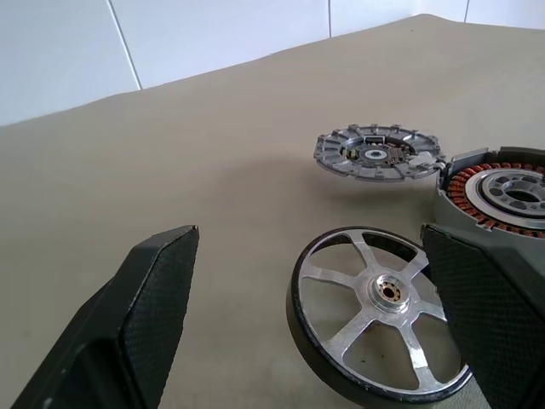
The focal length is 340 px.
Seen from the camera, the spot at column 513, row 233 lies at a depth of 16.1 centimeters.
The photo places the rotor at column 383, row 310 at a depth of 13.9 centimeters.
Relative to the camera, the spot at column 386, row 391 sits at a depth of 11.7 centimeters.
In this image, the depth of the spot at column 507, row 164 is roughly 22.0 centimeters.
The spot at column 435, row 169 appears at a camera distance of 21.8 centimeters.
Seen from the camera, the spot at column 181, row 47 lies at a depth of 54.4 centimeters.
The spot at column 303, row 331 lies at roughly 13.0 centimeters from the camera.
